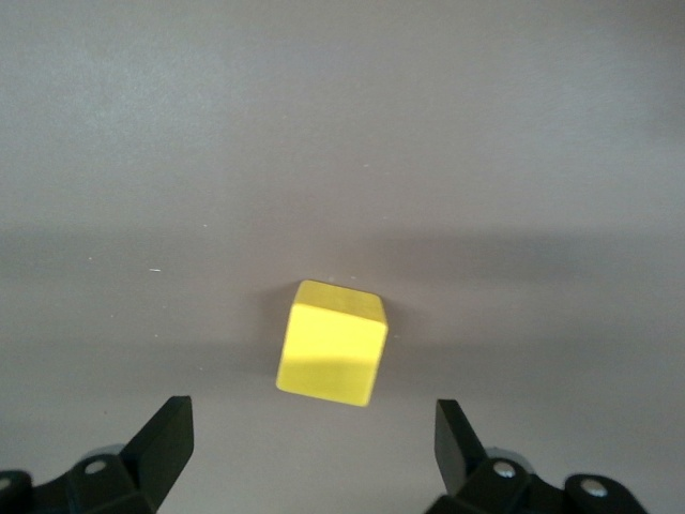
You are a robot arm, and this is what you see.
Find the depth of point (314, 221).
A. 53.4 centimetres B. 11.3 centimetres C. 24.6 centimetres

C.

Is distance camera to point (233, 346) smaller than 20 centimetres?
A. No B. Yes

A.

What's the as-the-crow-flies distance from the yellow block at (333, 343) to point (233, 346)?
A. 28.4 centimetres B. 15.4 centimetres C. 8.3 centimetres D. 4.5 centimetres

C.

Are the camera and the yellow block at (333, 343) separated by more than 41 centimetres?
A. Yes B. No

B.

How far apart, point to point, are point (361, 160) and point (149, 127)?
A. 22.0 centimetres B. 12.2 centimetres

B.

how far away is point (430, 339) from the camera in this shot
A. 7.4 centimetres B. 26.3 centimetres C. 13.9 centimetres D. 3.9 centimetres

B.

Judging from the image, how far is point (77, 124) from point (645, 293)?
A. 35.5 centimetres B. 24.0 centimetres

A.

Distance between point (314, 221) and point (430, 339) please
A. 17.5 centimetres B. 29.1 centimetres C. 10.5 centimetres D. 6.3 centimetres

C.

